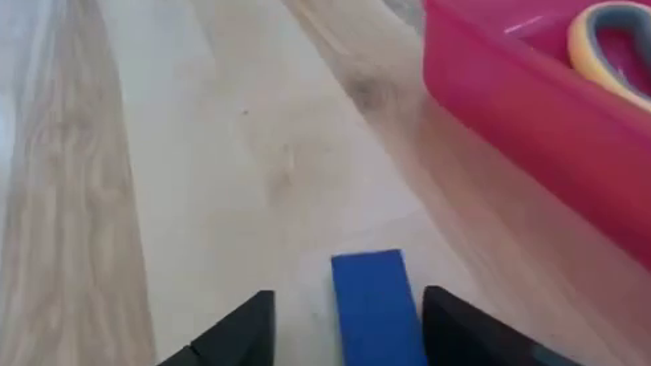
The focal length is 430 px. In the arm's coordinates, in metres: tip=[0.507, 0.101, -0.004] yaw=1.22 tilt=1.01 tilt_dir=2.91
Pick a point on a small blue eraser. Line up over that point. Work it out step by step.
Small blue eraser: pixel (379, 346)
Where the gripper would land: (345, 308)
Offset right in the picture ≈ 0.007 m
Offset up in the picture ≈ -0.013 m
Picture right, in the arm's axes = (cos(yaw), sin(yaw)) = (cos(1.22), sin(1.22)) = (0.344, 0.939)
Picture up, in the arm's axes = (-sin(yaw), cos(yaw)) = (-0.939, 0.344)
Move = offset right × picture right + offset up × picture up = 0.007 × (0.344, 0.939) + (-0.013) × (-0.939, 0.344) = (0.015, 0.002) m
New position = tip + move = (0.507, 0.101) + (0.015, 0.002) = (0.522, 0.103) m
Length of the move = √(0.015² + 0.002²) = 0.015 m
Lined up to begin with (within 0.02 m)? 0.015 < 0.02, so yes
